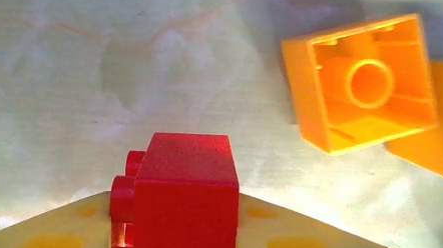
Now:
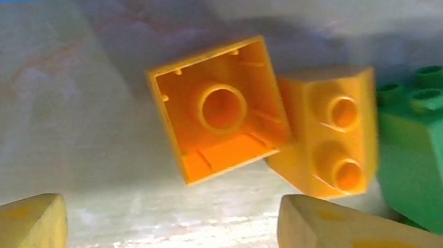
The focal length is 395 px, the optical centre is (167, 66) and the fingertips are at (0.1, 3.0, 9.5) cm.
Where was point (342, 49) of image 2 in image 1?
out of view
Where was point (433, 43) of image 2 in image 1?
out of view
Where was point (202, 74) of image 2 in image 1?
[350, 47]
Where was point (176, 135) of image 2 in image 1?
[326, 103]
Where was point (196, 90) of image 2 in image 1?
[345, 62]
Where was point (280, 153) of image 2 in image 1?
[419, 134]
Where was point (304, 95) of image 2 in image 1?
out of view
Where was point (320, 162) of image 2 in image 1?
out of view
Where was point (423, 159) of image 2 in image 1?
out of view
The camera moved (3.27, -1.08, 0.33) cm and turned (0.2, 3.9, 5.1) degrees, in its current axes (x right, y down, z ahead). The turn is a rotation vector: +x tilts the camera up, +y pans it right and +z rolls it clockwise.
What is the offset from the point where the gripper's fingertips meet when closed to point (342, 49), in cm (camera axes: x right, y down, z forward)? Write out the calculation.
Same point in image 1: out of view, so can't triangulate
Depth by eye ≈ 13.1 cm
Right of the camera = (x − centre x) × depth ÷ focal length = (342 − 167) × 13.1 ÷ 395 = 5.8 cm
Down from the camera = (y − centre y) × depth ÷ focal length = (49 − 66) × 13.1 ÷ 395 = -0.6 cm
From the fingertips = (right, down, depth) − fingertips = (5.8, -0.6, 13.1) − (0.1, 3.0, 9.5) = (5.7, -3.6, 3.6) cm
If I closed now, would that point be between the fingertips? no
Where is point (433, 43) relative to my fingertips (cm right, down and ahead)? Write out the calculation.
Same point in image 1: out of view, so can't triangulate
Depth by eye ≈ 13.6 cm
Right of the camera = (x − centre x) × depth ÷ focal length = (433 − 167) × 13.6 ÷ 395 = 9.2 cm
Down from the camera = (y − centre y) × depth ÷ focal length = (43 − 66) × 13.6 ÷ 395 = -0.8 cm
From the fingertips = (right, down, depth) − fingertips = (9.2, -0.8, 13.6) − (0.1, 3.0, 9.5) = (9.1, -3.8, 4.1) cm
If I closed now, would that point be between the fingertips? no
